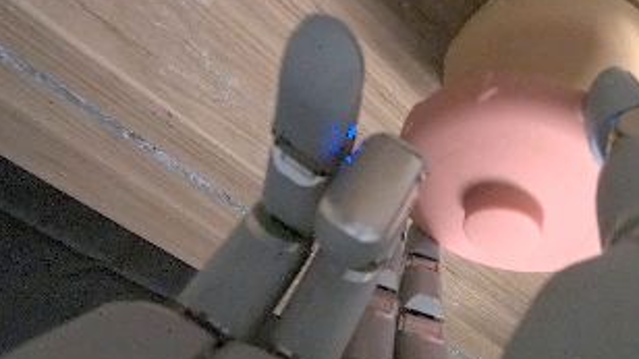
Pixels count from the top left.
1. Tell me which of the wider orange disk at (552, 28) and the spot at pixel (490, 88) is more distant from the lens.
Of the wider orange disk at (552, 28) and the spot at pixel (490, 88), the camera is farther from the wider orange disk at (552, 28).
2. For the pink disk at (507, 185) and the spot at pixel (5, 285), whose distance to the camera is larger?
Of the pink disk at (507, 185) and the spot at pixel (5, 285), the one with the larger depth is the spot at pixel (5, 285).
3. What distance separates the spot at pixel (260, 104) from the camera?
The spot at pixel (260, 104) lies at roughly 0.307 m from the camera.
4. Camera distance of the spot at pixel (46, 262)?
From where the picture was taken, the spot at pixel (46, 262) is about 0.595 m away.
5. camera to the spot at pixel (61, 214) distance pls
The picture puts the spot at pixel (61, 214) at a depth of 0.621 m.
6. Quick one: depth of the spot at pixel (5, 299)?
The camera is separated from the spot at pixel (5, 299) by 0.565 m.
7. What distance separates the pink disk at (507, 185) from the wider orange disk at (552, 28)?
The real-world distance between the pink disk at (507, 185) and the wider orange disk at (552, 28) is approximately 0.059 m.
